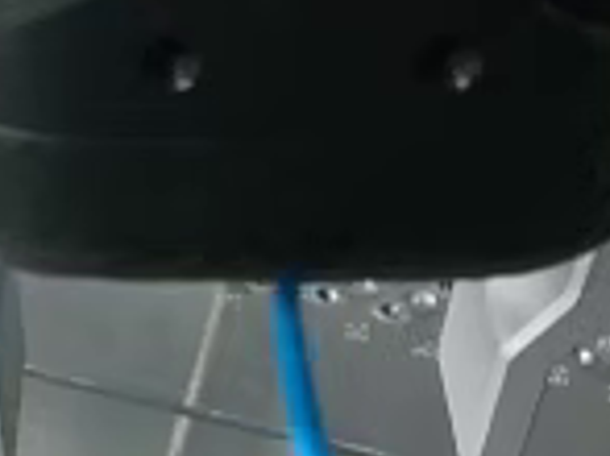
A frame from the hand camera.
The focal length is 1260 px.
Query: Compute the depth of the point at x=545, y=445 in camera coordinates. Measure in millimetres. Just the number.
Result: 364
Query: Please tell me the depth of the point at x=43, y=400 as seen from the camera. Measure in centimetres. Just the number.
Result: 32.4
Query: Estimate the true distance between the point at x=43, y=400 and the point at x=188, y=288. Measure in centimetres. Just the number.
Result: 7.2
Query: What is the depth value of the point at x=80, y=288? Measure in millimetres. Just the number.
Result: 369
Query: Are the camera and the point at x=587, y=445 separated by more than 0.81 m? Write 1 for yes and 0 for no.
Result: 0
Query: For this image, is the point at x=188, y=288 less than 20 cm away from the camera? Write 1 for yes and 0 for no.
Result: 0
